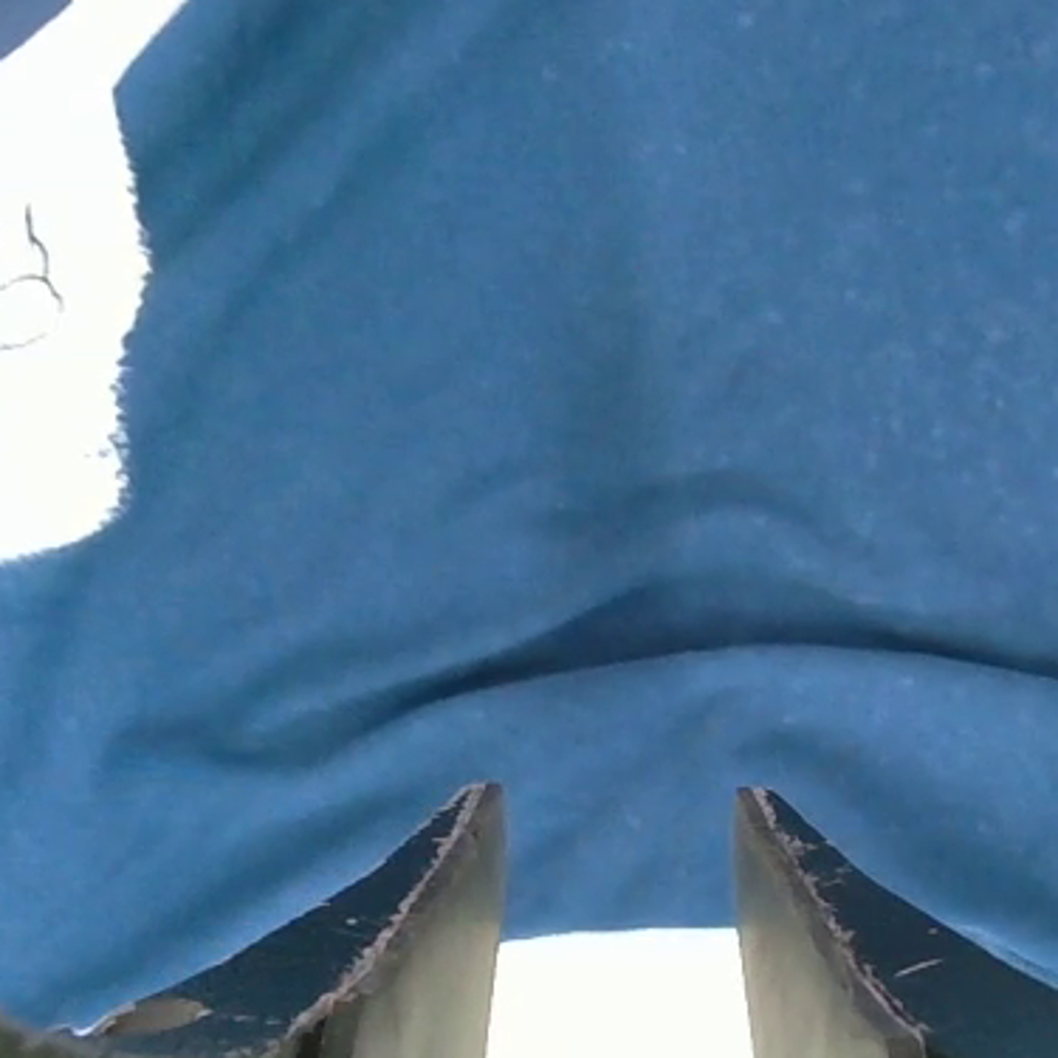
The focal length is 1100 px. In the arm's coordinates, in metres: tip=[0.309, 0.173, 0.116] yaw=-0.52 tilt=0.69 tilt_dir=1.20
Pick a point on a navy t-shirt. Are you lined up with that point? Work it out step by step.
Navy t-shirt: pixel (277, 421)
Where the gripper would land if lowered straight down: (677, 652)
Offset right in the image ≈ -0.089 m
Offset up in the image ≈ 0.051 m
Image right, in the arm's axes = (cos(yaw), sin(yaw)) = (cos(-0.52), sin(-0.52)) = (0.868, -0.497)
Image up, in the arm's axes = (-sin(yaw), cos(yaw)) = (0.497, 0.868)
Move = offset right × image right + offset up × image up = -0.089 × (0.868, -0.497) + 0.051 × (0.497, 0.868) = (-0.052, 0.089) m
Target = tip + move = (0.309, 0.173) + (-0.052, 0.089) = (0.257, 0.262) m
Distance to move = √((-0.052)² + 0.089²) = 0.103 m
Lined up (within 0.02 m)? 0.103 ≥ 0.02, so no
